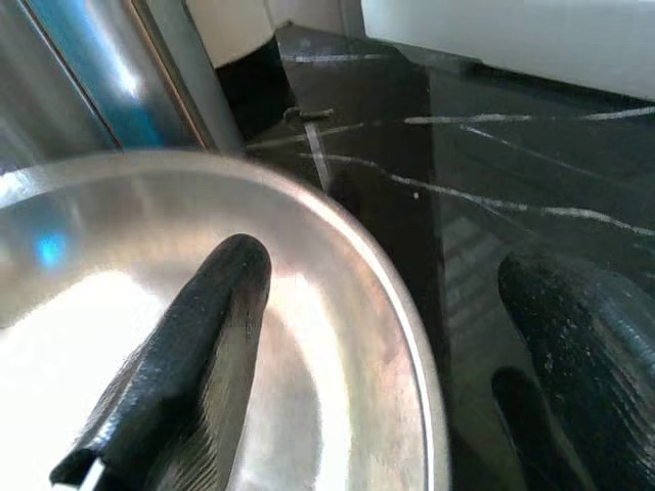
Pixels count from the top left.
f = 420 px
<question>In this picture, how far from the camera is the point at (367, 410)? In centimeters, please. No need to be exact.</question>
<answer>10 centimeters.</answer>
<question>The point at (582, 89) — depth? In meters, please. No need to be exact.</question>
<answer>0.21 meters.</answer>
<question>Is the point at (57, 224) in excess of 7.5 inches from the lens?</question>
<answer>Nope.</answer>
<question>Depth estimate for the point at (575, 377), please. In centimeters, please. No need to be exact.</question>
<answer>7 centimeters.</answer>
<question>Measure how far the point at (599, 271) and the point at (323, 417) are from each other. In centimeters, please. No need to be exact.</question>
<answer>7 centimeters.</answer>
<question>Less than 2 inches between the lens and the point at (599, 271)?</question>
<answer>Nope.</answer>
